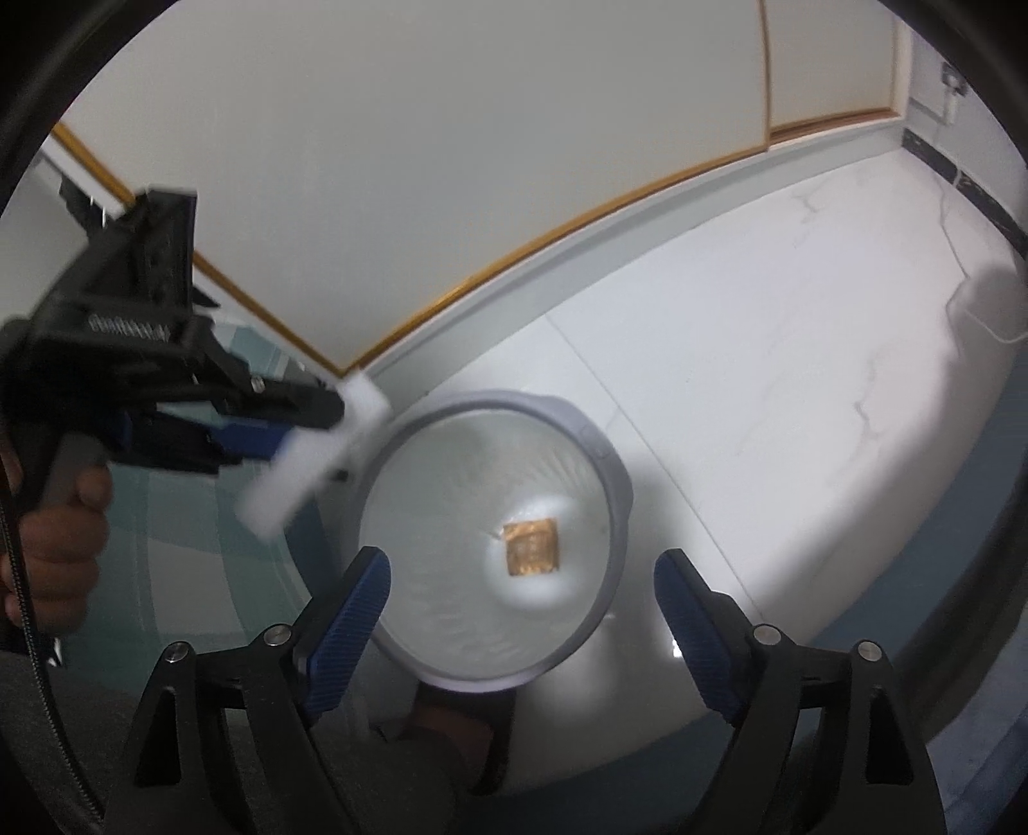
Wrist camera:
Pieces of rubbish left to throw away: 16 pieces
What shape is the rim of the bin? The rim of the bin is round.
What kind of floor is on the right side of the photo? It is a white tiled floor with faint grey marble-like veins.
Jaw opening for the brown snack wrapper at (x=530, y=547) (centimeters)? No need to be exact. 6
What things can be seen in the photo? A bin, a brown wrapper-like item, a blurry white object, grippers, a hand, a cabinet
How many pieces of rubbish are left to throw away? 16 pieces
